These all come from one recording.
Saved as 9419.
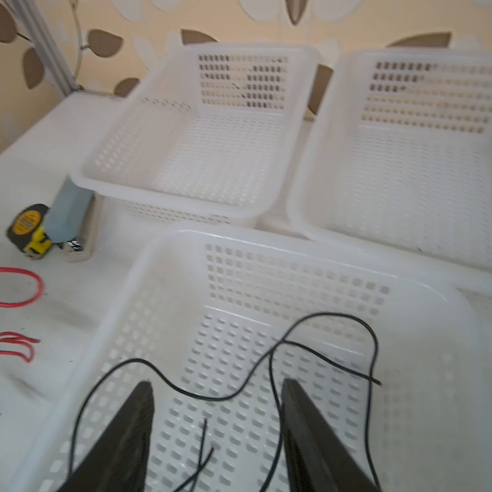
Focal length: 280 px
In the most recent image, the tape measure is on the left.
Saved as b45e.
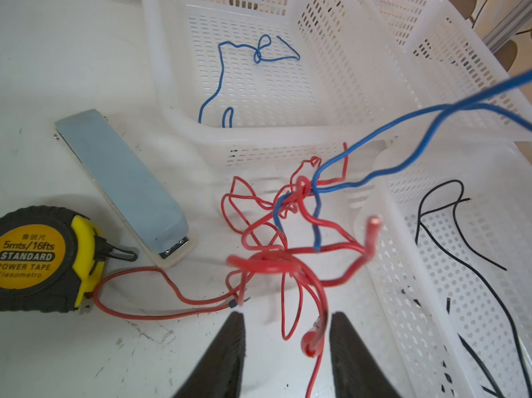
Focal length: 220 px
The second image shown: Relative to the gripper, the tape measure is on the left.
